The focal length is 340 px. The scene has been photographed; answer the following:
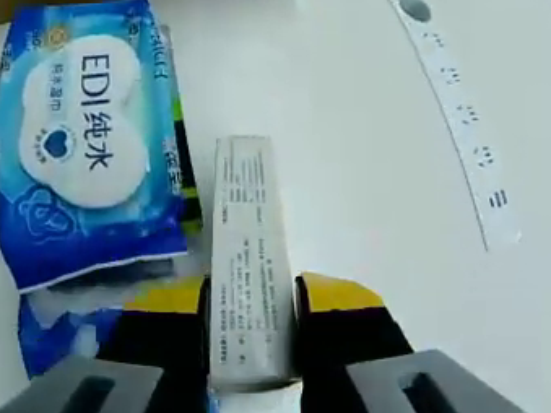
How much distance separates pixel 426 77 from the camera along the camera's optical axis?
273 millimetres

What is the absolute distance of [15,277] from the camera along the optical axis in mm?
138

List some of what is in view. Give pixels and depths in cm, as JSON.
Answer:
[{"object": "blue wipes pack", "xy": [85, 139], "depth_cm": 15.9}, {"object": "slim white carton", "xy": [251, 260], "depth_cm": 12.1}, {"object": "desk", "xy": [415, 231], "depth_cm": 23.7}]

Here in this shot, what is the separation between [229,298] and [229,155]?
7.4 cm

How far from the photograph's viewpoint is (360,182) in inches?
9.27

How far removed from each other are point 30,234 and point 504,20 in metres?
0.549

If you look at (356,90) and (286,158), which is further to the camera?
(356,90)

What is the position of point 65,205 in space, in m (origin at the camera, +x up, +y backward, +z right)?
(-0.005, -0.151, -0.105)

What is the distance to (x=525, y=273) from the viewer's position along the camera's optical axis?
255 millimetres

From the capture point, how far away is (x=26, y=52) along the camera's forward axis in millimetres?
161

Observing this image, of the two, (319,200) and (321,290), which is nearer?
(321,290)

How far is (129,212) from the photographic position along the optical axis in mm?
162

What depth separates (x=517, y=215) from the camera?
26.6 centimetres

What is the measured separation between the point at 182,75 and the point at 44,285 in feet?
0.547

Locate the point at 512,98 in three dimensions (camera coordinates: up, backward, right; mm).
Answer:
(101, -301, 266)

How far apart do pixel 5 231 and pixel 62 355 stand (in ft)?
0.223

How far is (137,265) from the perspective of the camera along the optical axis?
0.548ft

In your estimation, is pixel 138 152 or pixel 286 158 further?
pixel 286 158
